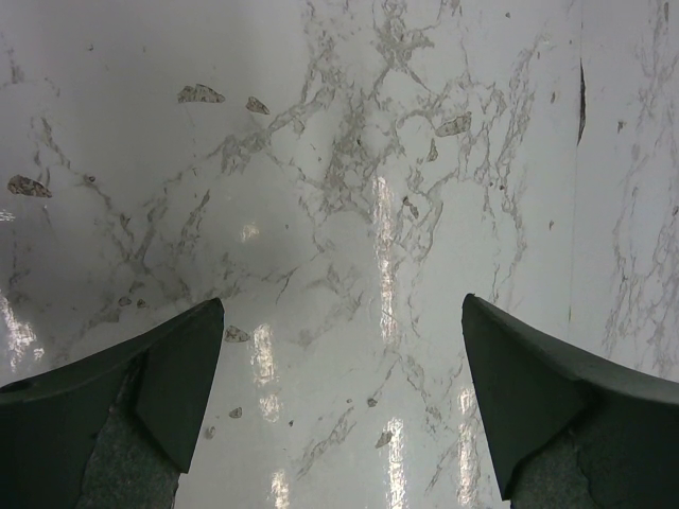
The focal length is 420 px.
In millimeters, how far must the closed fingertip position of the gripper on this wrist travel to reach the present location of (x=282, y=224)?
45

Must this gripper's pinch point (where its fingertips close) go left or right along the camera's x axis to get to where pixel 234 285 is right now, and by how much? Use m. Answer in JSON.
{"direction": "left", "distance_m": 0.042}

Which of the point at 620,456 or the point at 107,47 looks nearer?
the point at 620,456

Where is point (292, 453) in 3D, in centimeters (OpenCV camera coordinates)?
(-2.4, 9.0, 18.8)

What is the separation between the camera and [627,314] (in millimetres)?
343

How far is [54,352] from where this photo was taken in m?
0.134

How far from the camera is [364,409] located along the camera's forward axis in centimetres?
20.7

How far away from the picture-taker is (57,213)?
5.11 inches

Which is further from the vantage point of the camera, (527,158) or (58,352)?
(527,158)

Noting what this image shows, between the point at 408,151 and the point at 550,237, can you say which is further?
the point at 550,237

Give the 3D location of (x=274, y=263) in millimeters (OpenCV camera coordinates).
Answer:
(-29, 3, 171)

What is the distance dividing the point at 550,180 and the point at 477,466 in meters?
0.187

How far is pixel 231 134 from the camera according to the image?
6.09 inches

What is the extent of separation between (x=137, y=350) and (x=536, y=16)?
10.35 inches

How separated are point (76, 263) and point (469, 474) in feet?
0.814

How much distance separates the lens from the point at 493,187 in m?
0.235

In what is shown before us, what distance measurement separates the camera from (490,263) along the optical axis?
242 millimetres

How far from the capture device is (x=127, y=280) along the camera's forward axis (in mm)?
143

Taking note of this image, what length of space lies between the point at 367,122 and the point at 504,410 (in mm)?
130

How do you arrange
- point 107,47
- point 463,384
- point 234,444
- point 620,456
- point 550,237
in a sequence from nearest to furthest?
point 620,456 < point 107,47 < point 234,444 < point 463,384 < point 550,237

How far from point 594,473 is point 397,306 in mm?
140

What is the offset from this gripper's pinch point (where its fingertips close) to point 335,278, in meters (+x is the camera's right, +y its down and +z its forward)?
(-0.003, -0.009, 0.038)

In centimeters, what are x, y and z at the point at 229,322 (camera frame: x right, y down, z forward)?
(-4.6, 2.6, 16.4)

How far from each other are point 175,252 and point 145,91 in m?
0.056

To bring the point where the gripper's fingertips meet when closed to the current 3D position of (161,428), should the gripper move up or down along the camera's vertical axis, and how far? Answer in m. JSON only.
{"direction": "down", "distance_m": 0.023}

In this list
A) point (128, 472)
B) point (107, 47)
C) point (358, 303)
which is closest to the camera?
point (128, 472)

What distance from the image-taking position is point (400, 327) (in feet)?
0.694
